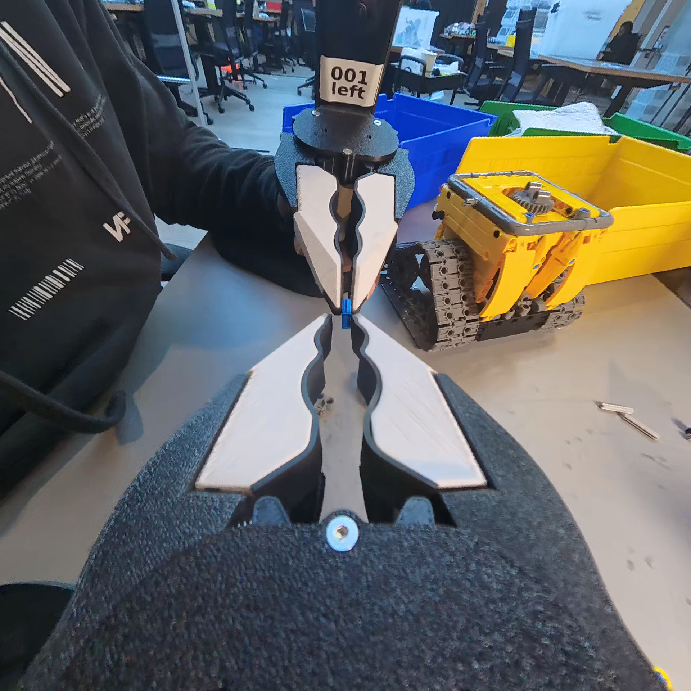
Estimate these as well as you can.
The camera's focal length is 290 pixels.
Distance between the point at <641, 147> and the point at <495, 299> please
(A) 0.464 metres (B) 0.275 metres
(A) 0.464 metres
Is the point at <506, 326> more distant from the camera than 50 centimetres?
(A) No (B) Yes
(A) No
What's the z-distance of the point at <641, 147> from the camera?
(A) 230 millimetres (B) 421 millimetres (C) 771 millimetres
(B) 421 millimetres
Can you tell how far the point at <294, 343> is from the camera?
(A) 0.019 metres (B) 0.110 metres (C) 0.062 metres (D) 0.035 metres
(B) 0.110 metres
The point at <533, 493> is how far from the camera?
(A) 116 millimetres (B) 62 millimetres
(B) 62 millimetres
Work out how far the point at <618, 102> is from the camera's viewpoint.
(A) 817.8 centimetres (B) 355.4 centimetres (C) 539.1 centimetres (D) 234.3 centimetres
(D) 234.3 centimetres
